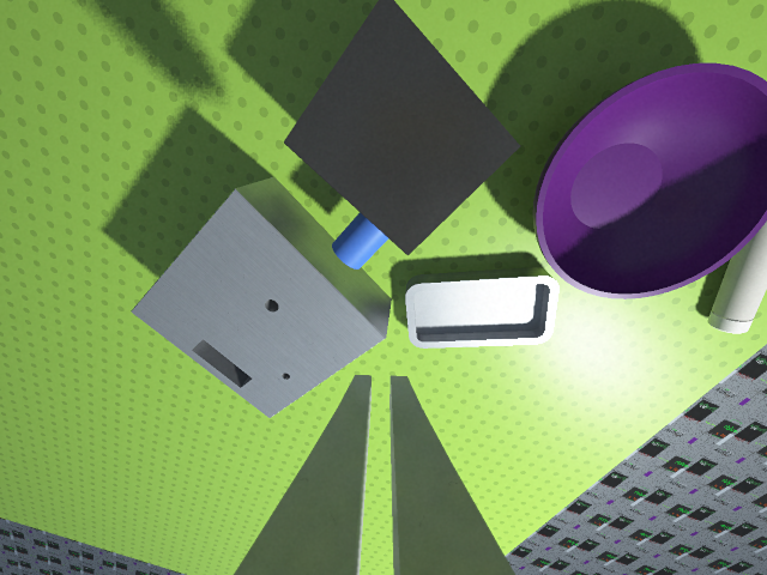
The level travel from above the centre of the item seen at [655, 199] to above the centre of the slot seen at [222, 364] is 0.218 m.
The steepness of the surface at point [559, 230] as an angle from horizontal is 39°.
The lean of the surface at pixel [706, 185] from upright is 48°.
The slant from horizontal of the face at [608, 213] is 0°.
